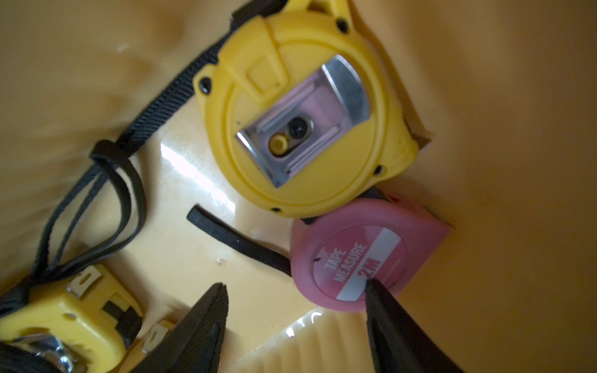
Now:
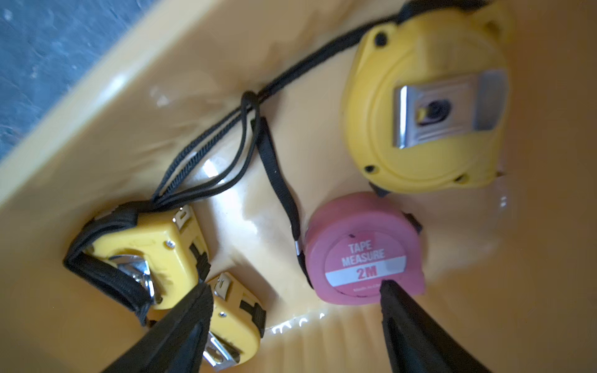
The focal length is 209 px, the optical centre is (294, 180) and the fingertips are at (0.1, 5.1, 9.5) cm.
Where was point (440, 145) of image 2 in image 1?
[328, 155]
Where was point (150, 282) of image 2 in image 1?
[66, 356]
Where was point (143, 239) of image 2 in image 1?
[41, 316]
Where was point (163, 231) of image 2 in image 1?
[58, 304]
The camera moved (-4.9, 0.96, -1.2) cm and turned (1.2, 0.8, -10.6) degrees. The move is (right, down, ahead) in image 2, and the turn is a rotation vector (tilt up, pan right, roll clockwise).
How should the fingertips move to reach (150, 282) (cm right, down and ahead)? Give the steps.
In image 1: (66, 356)
Lens distortion: small
With the camera's turn undone = (66, 356) rotated by (-1.2, -0.8, 10.6) degrees = (26, 320)
Parallax in x = 26 - 150 = -124 px
Pixels from centre = 26 - 294 = -268 px
Depth = (focal length * move right - pixels from centre * move ahead) / parallax = (209 * (-4.9) - (-268) * (-1.2)) / (-124) = (-1024.1 - 321.6) / (-124) = -1345.7 / (-124) = 10.9 cm
Right of the camera: about -7.5 cm
Down from the camera: about 4.9 cm
Offset = (right, down, depth) - fingertips = (-7.5, 4.9, 10.9) - (0.1, 5.1, 9.5) = (-7.6, -0.2, 1.4) cm
Would closing now pinch that exact spot? no
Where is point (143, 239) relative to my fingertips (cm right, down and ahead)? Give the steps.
In image 1: (41, 316)
Lens distortion: small
With the camera's turn undone = (41, 316) rotated by (-1.2, -0.8, 10.6) degrees = (9, 274)
Parallax in x = 9 - 143 = -134 px
Pixels from centre = 9 - 294 = -285 px
Depth = (focal length * move right - pixels from centre * move ahead) / parallax = (209 * (-4.9) - (-285) * (-1.2)) / (-134) = (-1024.1 - 342) / (-134) = -1366.1 / (-134) = 10.2 cm
Right of the camera: about -7.4 cm
Down from the camera: about 2.7 cm
Offset = (right, down, depth) - fingertips = (-7.4, 2.7, 10.2) - (0.1, 5.1, 9.5) = (-7.5, -2.4, 0.7) cm
Would closing now pinch that exact spot? no
